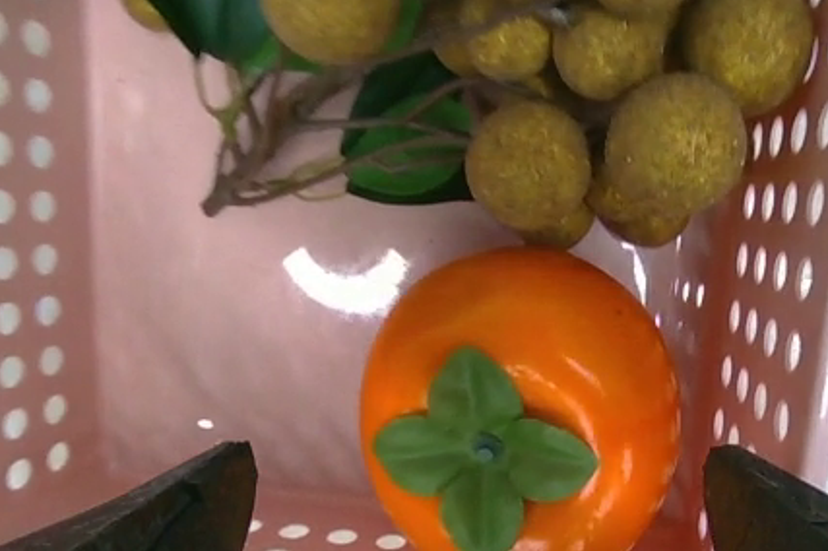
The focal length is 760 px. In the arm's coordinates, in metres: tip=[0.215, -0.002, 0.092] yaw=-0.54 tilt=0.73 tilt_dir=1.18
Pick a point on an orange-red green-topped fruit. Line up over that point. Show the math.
Orange-red green-topped fruit: at (524, 416)
Going straight down, the gripper lands at: (496, 436)
Offset right in the picture ≈ 0.006 m
Offset up in the picture ≈ 0.005 m
Picture right, in the arm's axes = (cos(yaw), sin(yaw)) = (cos(-0.54), sin(-0.54)) = (0.858, -0.514)
Picture up, in the arm's axes = (-sin(yaw), cos(yaw)) = (0.514, 0.858)
Move = offset right · picture right + offset up · picture up = 0.006 · (0.858, -0.514) + 0.005 · (0.514, 0.858) = (0.008, 0.001) m
Goal = tip + move = (0.215, -0.002) + (0.008, 0.001) = (0.223, -0.001) m
Length of the move = √(0.008² + 0.001²) = 0.008 m
Already lined up (within 0.02 m)? 0.008 < 0.02, so yes
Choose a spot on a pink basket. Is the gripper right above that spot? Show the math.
Pink basket: at (80, 328)
Going straight down, the gripper lands at: (496, 436)
Offset right in the picture ≈ -0.134 m
Offset up in the picture ≈ 0.016 m
Picture right, in the arm's axes = (cos(yaw), sin(yaw)) = (cos(-0.54), sin(-0.54)) = (0.858, -0.514)
Picture up, in the arm's axes = (-sin(yaw), cos(yaw)) = (0.514, 0.858)
Move = offset right · picture right + offset up · picture up = -0.134 · (0.858, -0.514) + 0.016 · (0.514, 0.858) = (-0.107, 0.083) m
Goal = tip + move = (0.215, -0.002) + (-0.107, 0.083) = (0.108, 0.081) m
Length of the move = √((-0.107)² + 0.083²) = 0.135 m
Lined up (within 0.02 m)? 0.135 ≥ 0.02, so no
